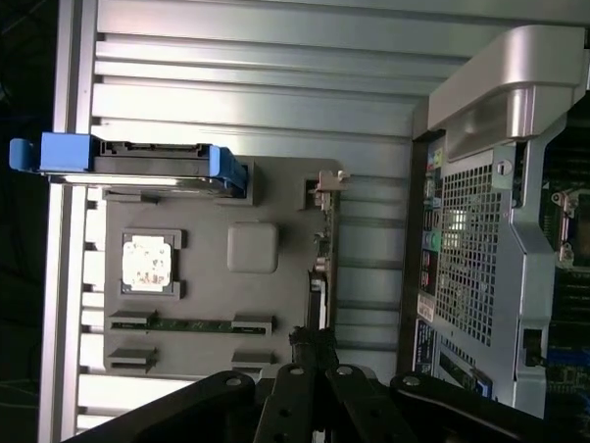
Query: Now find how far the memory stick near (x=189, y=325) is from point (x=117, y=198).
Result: 12.8 cm
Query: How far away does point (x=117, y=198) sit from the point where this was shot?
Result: 32.2 cm
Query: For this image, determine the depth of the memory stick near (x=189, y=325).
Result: 34.5 cm
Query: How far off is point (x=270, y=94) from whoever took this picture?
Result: 36.6 cm
